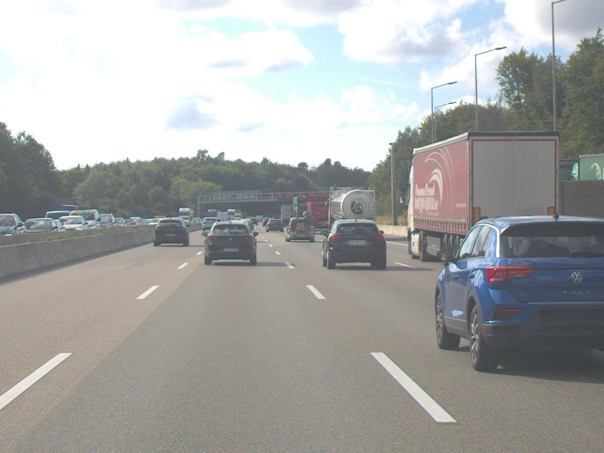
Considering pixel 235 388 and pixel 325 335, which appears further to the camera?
pixel 325 335

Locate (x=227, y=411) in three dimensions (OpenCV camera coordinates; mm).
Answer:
(-599, 1476, 12131)

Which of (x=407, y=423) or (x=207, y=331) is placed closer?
(x=407, y=423)

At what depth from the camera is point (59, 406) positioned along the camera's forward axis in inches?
487

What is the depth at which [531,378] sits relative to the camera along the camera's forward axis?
44.8 feet

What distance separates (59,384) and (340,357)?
3.85 m

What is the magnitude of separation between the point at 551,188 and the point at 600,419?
100ft

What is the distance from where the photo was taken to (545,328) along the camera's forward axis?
1320cm

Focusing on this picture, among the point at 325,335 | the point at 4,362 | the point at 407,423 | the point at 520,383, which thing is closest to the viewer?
the point at 407,423

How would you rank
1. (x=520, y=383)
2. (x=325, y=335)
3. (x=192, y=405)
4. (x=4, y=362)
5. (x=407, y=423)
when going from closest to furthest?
(x=407, y=423), (x=192, y=405), (x=520, y=383), (x=4, y=362), (x=325, y=335)

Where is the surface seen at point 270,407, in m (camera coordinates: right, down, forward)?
(-0.25, 1.46, 12.36)

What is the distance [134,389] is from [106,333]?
6399 mm

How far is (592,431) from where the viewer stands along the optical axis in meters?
11.0

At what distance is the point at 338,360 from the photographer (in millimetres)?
16507

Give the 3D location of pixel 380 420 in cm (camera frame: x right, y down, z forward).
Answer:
(60, 147, 1154)

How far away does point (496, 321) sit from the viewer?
44.5ft

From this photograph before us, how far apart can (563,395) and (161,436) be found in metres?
4.18

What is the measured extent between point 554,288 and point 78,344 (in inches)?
279

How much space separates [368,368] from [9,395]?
4.04 metres

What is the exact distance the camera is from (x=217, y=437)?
10675mm

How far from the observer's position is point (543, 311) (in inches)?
523

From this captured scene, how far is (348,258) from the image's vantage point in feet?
146

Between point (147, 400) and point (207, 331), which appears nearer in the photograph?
point (147, 400)
